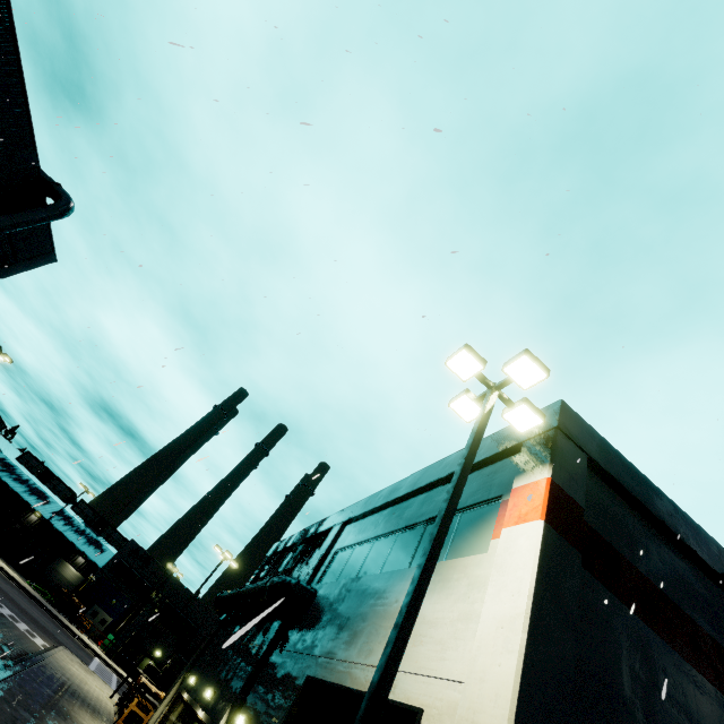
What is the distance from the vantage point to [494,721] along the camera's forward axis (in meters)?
4.54

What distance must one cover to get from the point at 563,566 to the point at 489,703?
2.43m

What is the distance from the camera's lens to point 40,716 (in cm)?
1173

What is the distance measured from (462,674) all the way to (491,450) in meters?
5.14

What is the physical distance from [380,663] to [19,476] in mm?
72929

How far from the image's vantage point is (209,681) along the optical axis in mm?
15430

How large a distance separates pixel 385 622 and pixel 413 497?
4.41 meters

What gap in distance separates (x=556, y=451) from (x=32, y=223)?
29.5 metres

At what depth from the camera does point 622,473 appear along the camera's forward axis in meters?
8.39

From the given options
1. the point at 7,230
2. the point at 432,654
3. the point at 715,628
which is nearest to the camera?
the point at 432,654

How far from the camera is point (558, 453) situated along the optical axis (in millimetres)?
7688

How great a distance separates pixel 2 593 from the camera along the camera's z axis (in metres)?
27.3

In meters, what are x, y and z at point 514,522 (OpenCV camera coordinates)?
(2.93, 3.09, 6.98)

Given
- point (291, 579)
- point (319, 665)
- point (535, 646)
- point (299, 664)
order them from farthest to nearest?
point (291, 579) > point (299, 664) > point (319, 665) > point (535, 646)

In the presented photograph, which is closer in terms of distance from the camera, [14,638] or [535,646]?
[535,646]

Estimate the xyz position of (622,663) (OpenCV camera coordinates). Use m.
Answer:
(4.26, 4.92, 5.91)

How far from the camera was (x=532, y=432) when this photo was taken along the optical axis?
874cm

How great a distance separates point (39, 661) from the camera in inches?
675

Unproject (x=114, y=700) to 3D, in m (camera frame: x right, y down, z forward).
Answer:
(-15.69, 21.51, 22.98)

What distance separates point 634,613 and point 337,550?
34.7 feet

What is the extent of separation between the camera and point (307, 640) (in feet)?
35.7

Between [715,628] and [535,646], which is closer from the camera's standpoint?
[535,646]

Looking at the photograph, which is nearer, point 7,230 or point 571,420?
point 571,420
